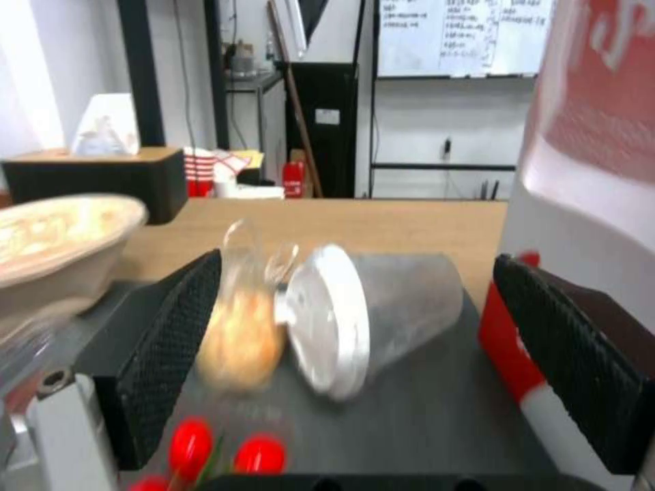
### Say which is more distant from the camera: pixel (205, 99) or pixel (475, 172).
pixel (475, 172)

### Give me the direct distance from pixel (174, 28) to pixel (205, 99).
0.24 meters

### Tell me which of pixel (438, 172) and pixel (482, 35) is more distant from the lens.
pixel (438, 172)

